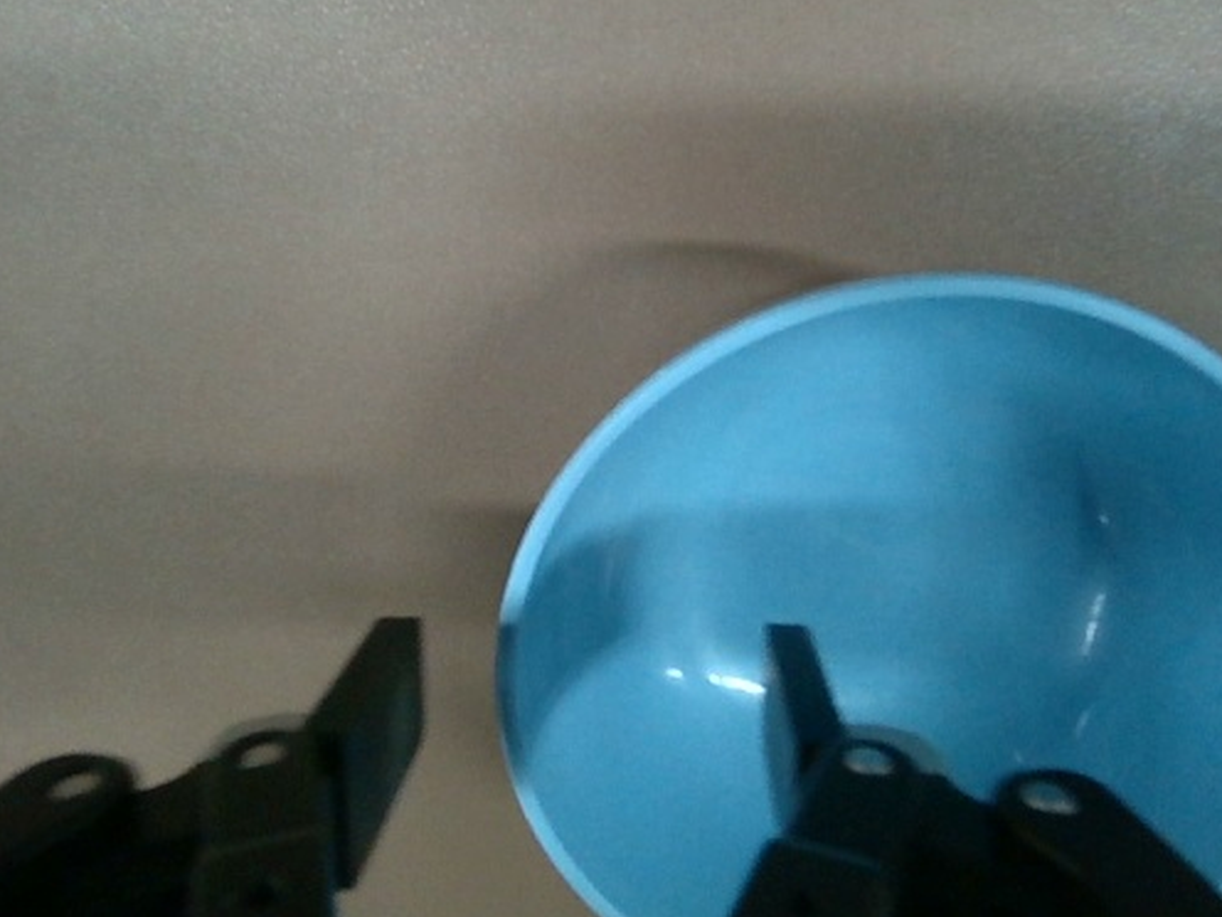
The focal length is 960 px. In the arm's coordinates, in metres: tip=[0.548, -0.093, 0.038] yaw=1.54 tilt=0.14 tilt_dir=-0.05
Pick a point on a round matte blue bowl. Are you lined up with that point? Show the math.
Round matte blue bowl: at (1050, 538)
Spot straight below the gripper: (596, 651)
Offset right in the image ≈ 0.091 m
Offset up in the image ≈ 0.014 m
Image right, in the arm's axes = (cos(yaw), sin(yaw)) = (cos(1.54), sin(1.54)) = (0.031, 1.000)
Image up, in the arm's axes = (-sin(yaw), cos(yaw)) = (-1.000, 0.031)
Move = offset right × image right + offset up × image up = 0.091 × (0.031, 1.000) + 0.014 × (-1.000, 0.031) = (-0.011, 0.091) m
Target = tip + move = (0.548, -0.093) + (-0.011, 0.091) = (0.537, -0.002) m
Length of the move = √((-0.011)² + 0.091²) = 0.092 m
Lined up (within 0.02 m)? 0.092 ≥ 0.02, so no
